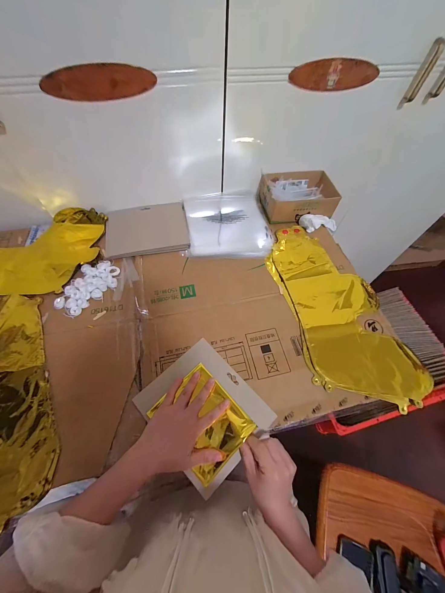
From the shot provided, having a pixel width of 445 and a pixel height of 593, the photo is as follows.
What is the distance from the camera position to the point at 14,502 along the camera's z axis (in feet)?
1.054

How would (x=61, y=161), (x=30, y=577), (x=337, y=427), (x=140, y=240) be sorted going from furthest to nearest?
(x=140, y=240)
(x=337, y=427)
(x=61, y=161)
(x=30, y=577)

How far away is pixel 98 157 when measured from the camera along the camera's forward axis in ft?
1.803

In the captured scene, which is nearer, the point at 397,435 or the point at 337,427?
the point at 337,427

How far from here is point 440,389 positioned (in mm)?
682

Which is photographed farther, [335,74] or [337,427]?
[337,427]

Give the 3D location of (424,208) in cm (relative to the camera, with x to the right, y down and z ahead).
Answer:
(92.4, -40.2, 104.6)

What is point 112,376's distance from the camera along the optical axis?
1.355ft

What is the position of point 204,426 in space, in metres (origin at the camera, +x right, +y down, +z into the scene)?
(-0.029, 0.210, 0.369)

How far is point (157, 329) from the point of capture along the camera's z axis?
18.19 inches

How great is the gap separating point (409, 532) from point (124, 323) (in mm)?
885

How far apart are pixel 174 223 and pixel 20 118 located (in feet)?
1.245

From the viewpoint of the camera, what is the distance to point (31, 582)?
24.2cm

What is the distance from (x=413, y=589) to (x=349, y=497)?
0.183 metres

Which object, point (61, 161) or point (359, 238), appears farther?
point (359, 238)

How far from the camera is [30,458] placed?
1.137 feet

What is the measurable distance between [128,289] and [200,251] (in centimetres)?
33.8

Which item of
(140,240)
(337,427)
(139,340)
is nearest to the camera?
(139,340)

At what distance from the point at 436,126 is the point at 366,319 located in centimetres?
96.9

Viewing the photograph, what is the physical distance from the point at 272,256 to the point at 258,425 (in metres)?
0.368

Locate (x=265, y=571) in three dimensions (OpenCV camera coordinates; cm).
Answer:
(4.3, 27.7, 23.1)

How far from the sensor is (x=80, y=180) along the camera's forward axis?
0.561 metres

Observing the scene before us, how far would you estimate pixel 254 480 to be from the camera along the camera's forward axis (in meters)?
0.339
